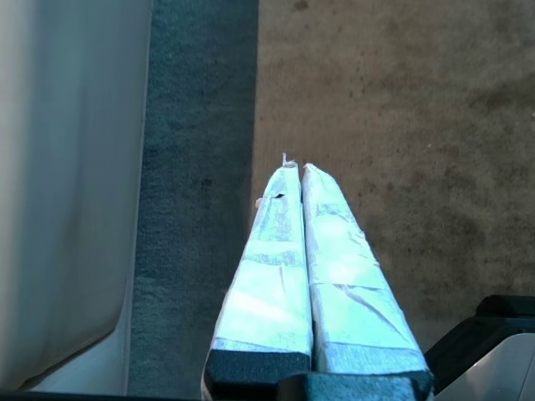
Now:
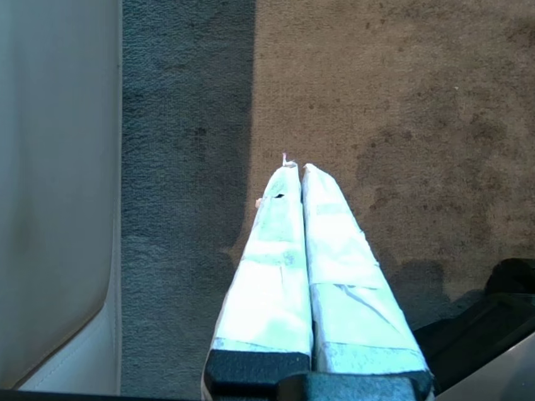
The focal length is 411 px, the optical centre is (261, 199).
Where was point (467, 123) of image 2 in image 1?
[441, 175]
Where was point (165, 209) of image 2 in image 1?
[172, 252]
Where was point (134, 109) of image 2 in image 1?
[149, 162]
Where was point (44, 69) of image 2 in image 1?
[97, 108]
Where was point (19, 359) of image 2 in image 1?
[55, 341]
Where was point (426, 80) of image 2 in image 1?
[403, 139]
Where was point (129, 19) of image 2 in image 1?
[149, 88]
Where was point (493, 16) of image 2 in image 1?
[455, 88]
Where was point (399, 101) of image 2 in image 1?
[380, 157]
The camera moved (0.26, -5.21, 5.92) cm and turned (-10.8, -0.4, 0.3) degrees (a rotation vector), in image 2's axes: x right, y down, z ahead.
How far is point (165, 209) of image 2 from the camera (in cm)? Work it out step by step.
In image 1: (172, 252)
Lens distortion: small
With the camera's turn undone = (172, 252) rotated by (10.8, 0.4, -0.3) degrees = (176, 175)
Parallax in y = 175 - 209 = -34 px
Pixels from centre = 175 - 199 = -24 px
Depth = (focal length * move down - pixels from centre * move ahead) / parallax = (411 * (-5.21) - (-24) * 5.92) / (-34) = (-2141.31 - (-142.08)) / (-34) = -1999.23 / (-34) = 58.8 cm
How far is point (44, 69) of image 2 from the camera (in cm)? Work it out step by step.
In image 1: (97, 108)
Lens distortion: small
With the camera's turn undone = (97, 108) rotated by (10.8, 0.4, -0.3) degrees = (89, 23)
Parallax in y = 23 - 69 = -46 px
Pixels from centre = 23 - 199 = -176 px
Depth = (focal length * move down - pixels from centre * move ahead) / parallax = (411 * (-5.21) - (-176) * 5.92) / (-46) = (-2141.31 - (-1041.92)) / (-46) = -1099.39 / (-46) = 23.9 cm
